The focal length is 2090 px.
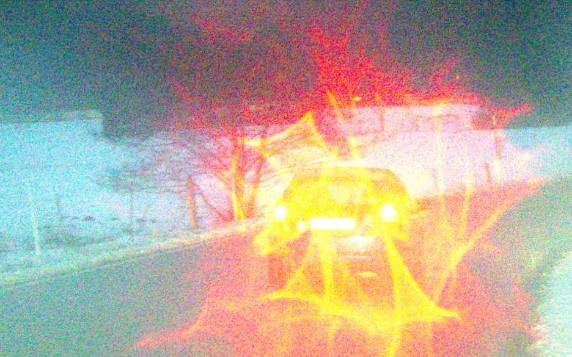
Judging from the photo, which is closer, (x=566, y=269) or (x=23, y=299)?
(x=566, y=269)

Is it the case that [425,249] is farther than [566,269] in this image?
Yes

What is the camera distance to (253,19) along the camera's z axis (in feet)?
224

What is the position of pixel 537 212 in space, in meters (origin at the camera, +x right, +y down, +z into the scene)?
(2.15, 0.29, 18.01)

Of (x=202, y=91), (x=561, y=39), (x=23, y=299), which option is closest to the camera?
(x=561, y=39)

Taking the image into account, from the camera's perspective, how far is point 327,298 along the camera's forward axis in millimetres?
24252

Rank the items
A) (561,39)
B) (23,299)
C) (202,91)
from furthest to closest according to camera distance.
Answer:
(202,91)
(23,299)
(561,39)

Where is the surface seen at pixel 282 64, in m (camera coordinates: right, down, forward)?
(-0.12, -3.54, 65.57)

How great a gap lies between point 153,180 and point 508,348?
165ft

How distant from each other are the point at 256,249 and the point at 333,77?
138 feet

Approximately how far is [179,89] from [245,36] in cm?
332

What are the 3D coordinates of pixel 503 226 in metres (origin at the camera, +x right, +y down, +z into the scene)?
(1.85, 0.40, 17.92)

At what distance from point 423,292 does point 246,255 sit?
2104mm

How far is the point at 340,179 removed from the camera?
24239mm

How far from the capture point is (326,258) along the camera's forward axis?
79.3ft

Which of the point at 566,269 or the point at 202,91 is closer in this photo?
the point at 566,269

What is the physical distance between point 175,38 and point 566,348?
4937 cm

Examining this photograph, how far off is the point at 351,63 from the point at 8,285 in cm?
4243

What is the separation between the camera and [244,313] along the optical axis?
23637 mm

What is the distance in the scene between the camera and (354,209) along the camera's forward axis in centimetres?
2416

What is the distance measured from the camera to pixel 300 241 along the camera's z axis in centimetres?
2429

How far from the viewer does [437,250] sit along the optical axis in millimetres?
24197

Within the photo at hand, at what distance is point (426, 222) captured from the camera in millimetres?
24092
